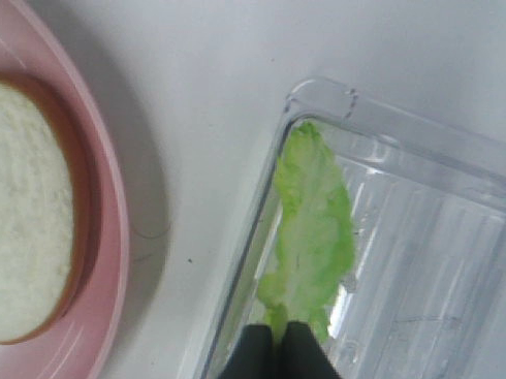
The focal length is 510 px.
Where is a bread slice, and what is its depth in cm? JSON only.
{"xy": [17, 186], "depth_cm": 17.3}
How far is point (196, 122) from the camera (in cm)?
20.2
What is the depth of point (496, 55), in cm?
21.6
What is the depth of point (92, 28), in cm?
19.1
